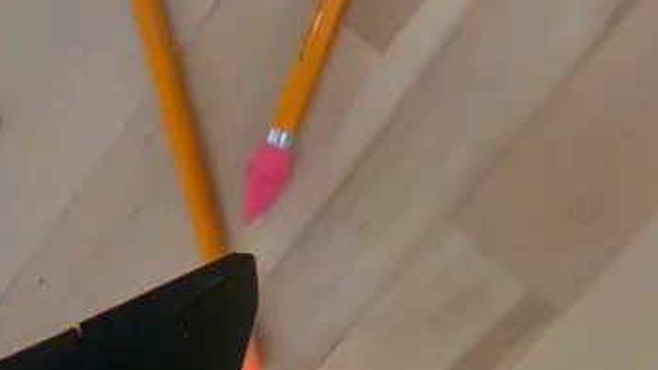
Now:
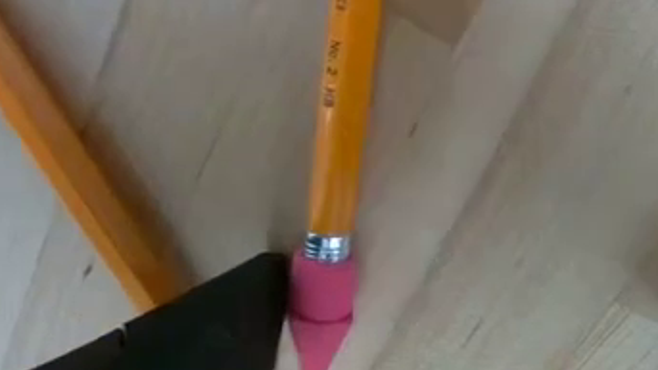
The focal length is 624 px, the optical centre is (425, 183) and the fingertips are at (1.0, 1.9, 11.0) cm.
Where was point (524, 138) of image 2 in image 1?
[404, 115]
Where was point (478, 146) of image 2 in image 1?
[379, 114]
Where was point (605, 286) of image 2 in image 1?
[441, 209]
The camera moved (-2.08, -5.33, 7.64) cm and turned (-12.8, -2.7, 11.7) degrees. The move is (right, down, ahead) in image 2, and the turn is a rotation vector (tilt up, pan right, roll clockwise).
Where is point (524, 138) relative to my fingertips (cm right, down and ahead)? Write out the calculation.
Same point in image 1: (404, 115)
Lens distortion: small
Corrected for the turn = (404, 115) rotated by (12.8, 2.7, -11.7) degrees = (404, -28)
Shift in y = -28 − 138 = -166 px
Pixels from centre = -28 − 183 = -211 px
Depth = (focal length × move down − pixels from centre × move ahead) ÷ shift = (624 × (-5.33) − (-211) × 7.64) ÷ (-166) = (-3325.92 − (-1612.04)) ÷ (-166) = -1713.88 ÷ (-166) = 10.3 cm
Right of the camera = (x − centre x) × depth ÷ focal length = (524 − 425) × 10.3 ÷ 624 = 1.6 cm
Down from the camera = (y − centre y) × depth ÷ focal length = (138 − 183) × 10.3 ÷ 624 = -0.7 cm
From the fingertips = (right, down, depth) − fingertips = (1.6, -0.7, 10.3) − (1.0, 1.9, 11.0) = (0.6, -2.6, -0.7) cm
Is that point where the fingertips would close? no
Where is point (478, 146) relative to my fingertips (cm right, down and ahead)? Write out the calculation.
Same point in image 1: (379, 114)
Lens distortion: small
Corrected for the turn = (379, 114) rotated by (12.8, 2.7, -11.7) degrees = (379, -23)
Shift in y = -23 − 146 = -169 px
Pixels from centre = -23 − 183 = -206 px
Depth = (focal length × move down − pixels from centre × move ahead) ÷ shift = (624 × (-5.33) − (-206) × 7.64) ÷ (-169) = (-3325.92 − (-1573.84)) ÷ (-169) = -1752.08 ÷ (-169) = 10.4 cm
Right of the camera = (x − centre x) × depth ÷ focal length = (478 − 425) × 10.4 ÷ 624 = 0.9 cm
Down from the camera = (y − centre y) × depth ÷ focal length = (146 − 183) × 10.4 ÷ 624 = -0.6 cm
From the fingertips = (right, down, depth) − fingertips = (0.9, -0.6, 10.4) − (1.0, 1.9, 11.0) = (-0.1, -2.5, -0.6) cm
Is that point where the fingertips would close? no
